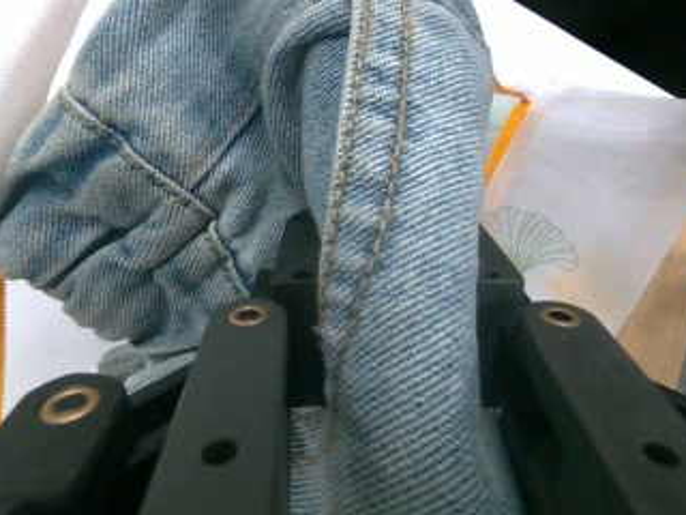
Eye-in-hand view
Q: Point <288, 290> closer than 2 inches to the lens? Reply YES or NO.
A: NO
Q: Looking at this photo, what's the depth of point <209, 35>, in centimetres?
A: I'd say 10.0 centimetres.
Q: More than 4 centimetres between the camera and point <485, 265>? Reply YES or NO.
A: YES
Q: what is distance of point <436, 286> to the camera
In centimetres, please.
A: I'd estimate 6.7 centimetres.
